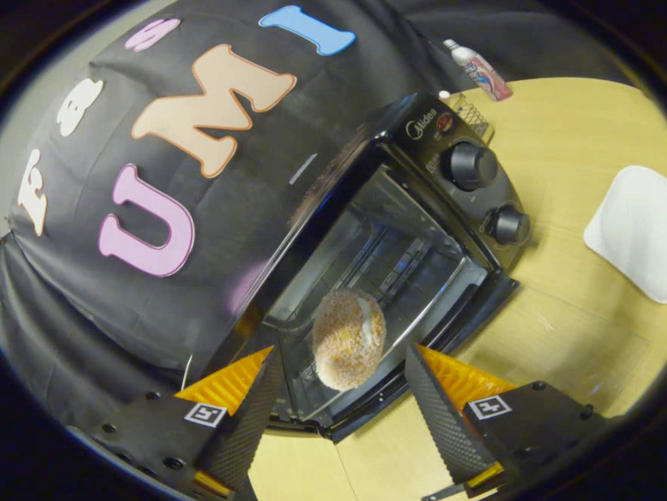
- i need the depth for the black toaster oven seen at (429, 134)
Measure in inches. Tell me briefly.
- Approximately 4.8 inches.
- Based on this photo, what's the distance between the black toaster oven seen at (429, 134) and the spot at pixel (525, 361) in inches? Tell me briefly.
- I'd say 7.9 inches.
- Find the distance between the spot at pixel (486, 380) and the camera. Measure in inches. Tell me briefly.
- 3.2 inches.
- How far is the spot at pixel (435, 210) from me, looking through this camera in inches? Tell me briefly.
- 5.9 inches, roughly.
- the spot at pixel (484, 327) vs the spot at pixel (216, 272), which is further away
Tell me briefly.
- I'd go with the spot at pixel (216, 272).
- How much larger is the depth of the spot at pixel (474, 346) than that of the spot at pixel (525, 361) in inches? Tell me briefly.
- Depth difference is 1.9 inches.
- Find the depth of the spot at pixel (469, 117). Measure in inches. Tell me briefly.
- Depth: 12.8 inches.
